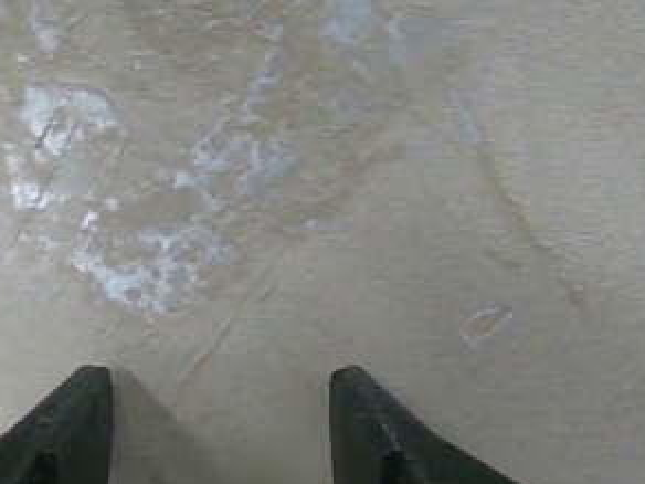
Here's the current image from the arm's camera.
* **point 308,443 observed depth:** 153 millimeters
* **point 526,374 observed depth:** 158 millimeters
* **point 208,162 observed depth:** 155 millimeters
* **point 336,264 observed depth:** 156 millimeters
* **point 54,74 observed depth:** 153 millimeters
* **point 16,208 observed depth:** 150 millimeters
